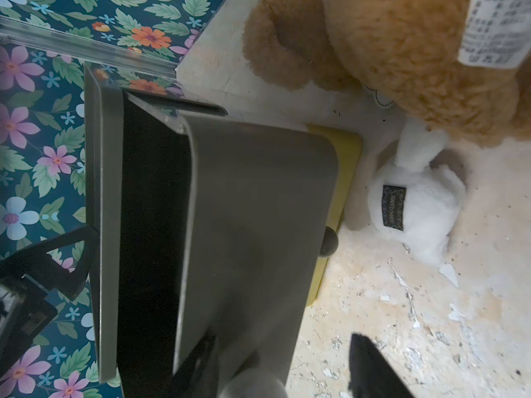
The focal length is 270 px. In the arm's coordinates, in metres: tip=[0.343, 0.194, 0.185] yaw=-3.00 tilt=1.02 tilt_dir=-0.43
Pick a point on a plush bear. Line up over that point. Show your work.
Plush bear: at (400, 65)
Spot straight below the gripper: (472, 275)
Gap right in the image ≈ 0.017 m, ignoring height (the point only appears left of the landing spot because of the viewpoint)
Gap up in the image ≈ 0.102 m
Image right, in the arm's axes = (cos(yaw), sin(yaw)) = (cos(-3.00), sin(-3.00)) = (-0.990, -0.141)
Image up, in the arm's axes = (-sin(yaw), cos(yaw)) = (0.141, -0.990)
Move = gap right · image right + gap up · image up = 0.017 · (-0.990, -0.141) + 0.102 · (0.141, -0.990) = (-0.002, -0.103) m
Target = tip + move = (0.343, 0.194) + (-0.002, -0.103) = (0.341, 0.091) m
Length of the move = √((-0.002)² + (-0.103)²) = 0.103 m
Lined up before moving (within 0.02 m)? 0.103 ≥ 0.02, so no
